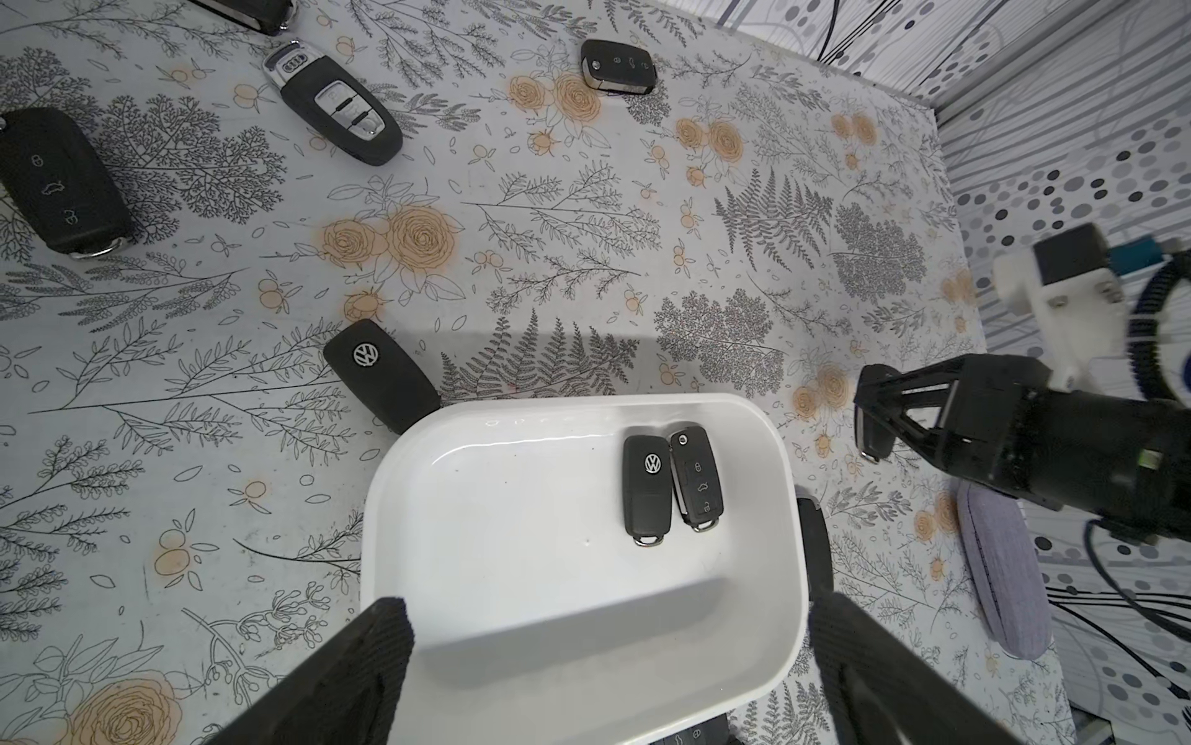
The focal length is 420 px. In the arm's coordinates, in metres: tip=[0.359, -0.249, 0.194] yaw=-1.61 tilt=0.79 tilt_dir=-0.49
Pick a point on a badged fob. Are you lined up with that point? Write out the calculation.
Badged fob: pixel (647, 487)
Spot straight below the gripper: (487, 528)
Gap right in the image ≈ 0.101 m
Gap up in the image ≈ 0.022 m
Image right, in the arm's axes = (cos(yaw), sin(yaw)) = (cos(-1.61), sin(-1.61)) = (-0.039, -0.999)
Image up, in the arm's axes = (-sin(yaw), cos(yaw)) = (0.999, -0.039)
Move = gap right × image right + gap up × image up = 0.101 × (-0.039, -0.999) + 0.022 × (0.999, -0.039) = (0.018, -0.102) m
New position = tip + move = (0.359, -0.249) + (0.018, -0.102) = (0.377, -0.351) m
Distance to move = √(0.018² + (-0.102)²) = 0.104 m
Lined up (within 0.02 m)? 0.104 ≥ 0.02, so no
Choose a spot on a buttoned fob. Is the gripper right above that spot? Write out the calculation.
Buttoned fob: pixel (695, 476)
Spot straight below the gripper: (487, 528)
Gap right in the image ≈ 0.141 m
Gap up in the image ≈ 0.029 m
Image right, in the arm's axes = (cos(yaw), sin(yaw)) = (cos(-1.61), sin(-1.61)) = (-0.039, -0.999)
Image up, in the arm's axes = (-sin(yaw), cos(yaw)) = (0.999, -0.039)
Move = gap right × image right + gap up × image up = 0.141 × (-0.039, -0.999) + 0.029 × (0.999, -0.039) = (0.023, -0.142) m
New position = tip + move = (0.359, -0.249) + (0.023, -0.142) = (0.382, -0.391) m
Distance to move = √(0.023² + (-0.142)²) = 0.144 m
Lined up (within 0.02 m)? 0.144 ≥ 0.02, so no
